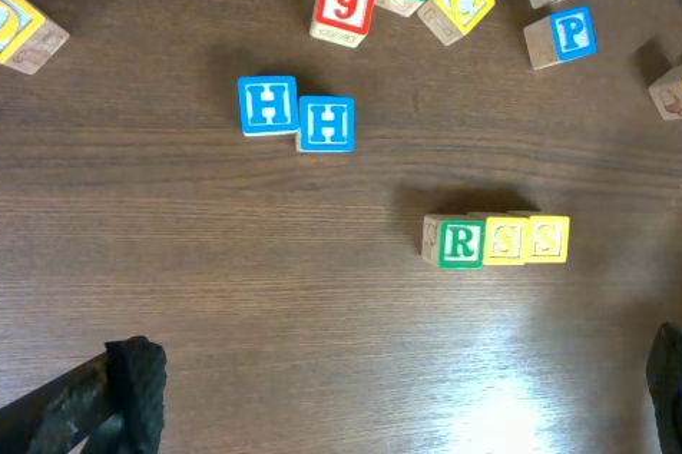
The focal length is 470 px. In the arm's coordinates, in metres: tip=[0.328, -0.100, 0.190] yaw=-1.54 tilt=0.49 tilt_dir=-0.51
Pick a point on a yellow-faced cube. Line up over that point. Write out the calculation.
Yellow-faced cube: pixel (545, 244)
Spot straight below the gripper: (302, 237)
Offset right in the picture ≈ 0.155 m
Offset up in the picture ≈ -0.004 m
Picture right, in the arm's axes = (cos(yaw), sin(yaw)) = (cos(-1.54), sin(-1.54)) = (0.031, -1.000)
Picture up, in the arm's axes = (-sin(yaw), cos(yaw)) = (1.000, 0.031)
Move = offset right × picture right + offset up × picture up = 0.155 × (0.031, -1.000) + (-0.004) × (1.000, 0.031) = (0.001, -0.155) m
Goal = tip + move = (0.328, -0.100) + (0.001, -0.155) = (0.329, -0.255) m
Length of the move = √(0.001² + (-0.155)²) = 0.155 m
Lined up to begin with (within 0.02 m)? 0.155 ≥ 0.02, so no
